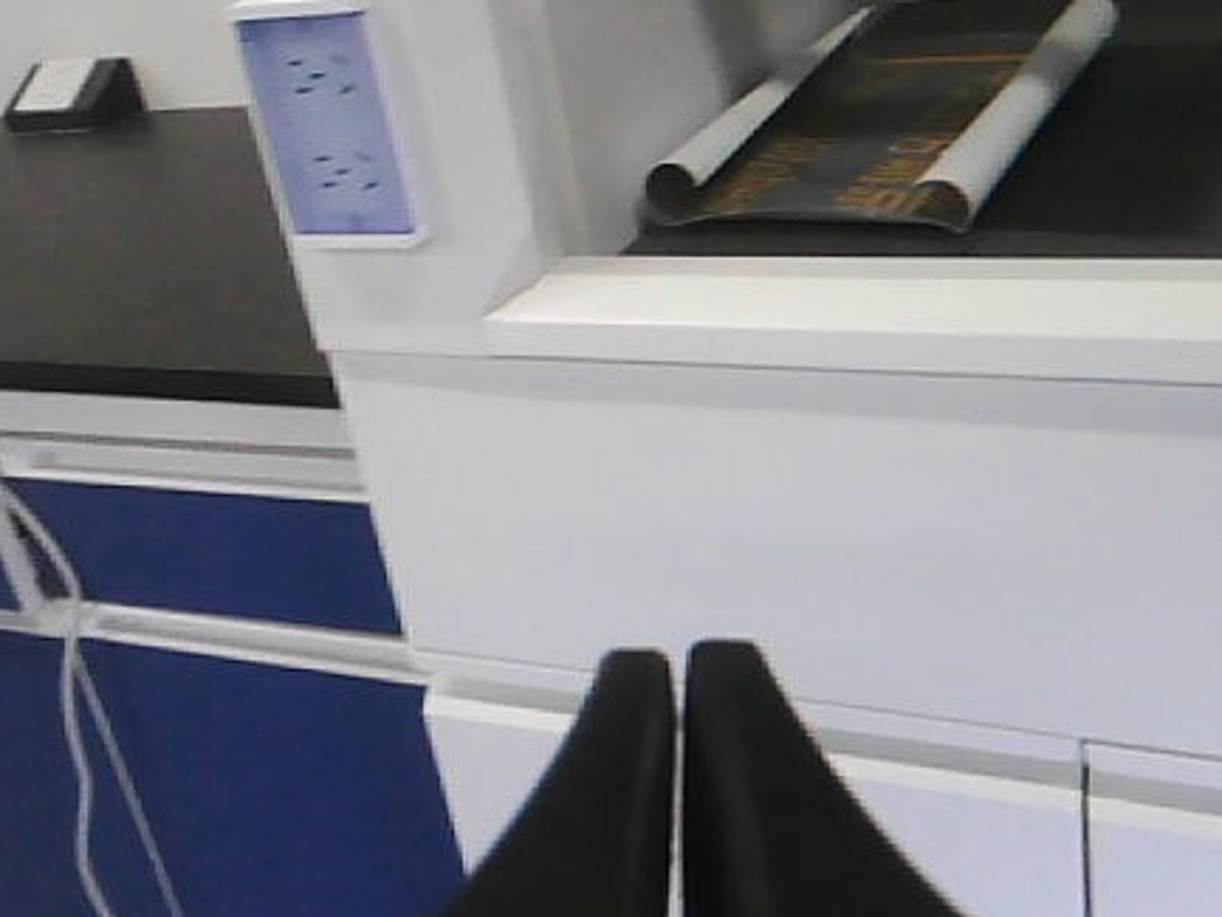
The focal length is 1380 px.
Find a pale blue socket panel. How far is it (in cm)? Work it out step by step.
Pixel: (328, 125)
Opposite edges: (297, 14), (351, 233)
Span in the image = sqrt((351 - 297)^2 + (233 - 14)^2) = 226 px
Physical span ≈ 9.5 cm
Depth = focal length * physical span / span in the image = 1380 * 9.5 / 226 = 58.0 cm
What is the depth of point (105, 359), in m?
0.897
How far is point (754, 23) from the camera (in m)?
0.907
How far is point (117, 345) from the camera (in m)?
0.916
